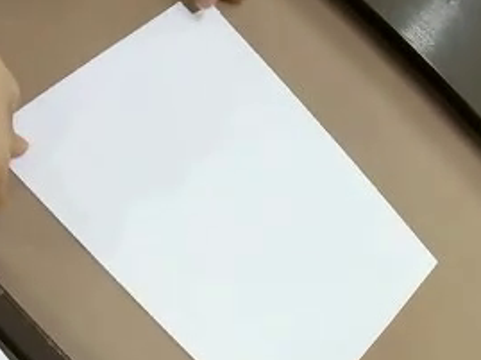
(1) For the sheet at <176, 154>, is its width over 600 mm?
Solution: no
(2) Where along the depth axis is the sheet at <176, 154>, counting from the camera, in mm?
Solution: 475
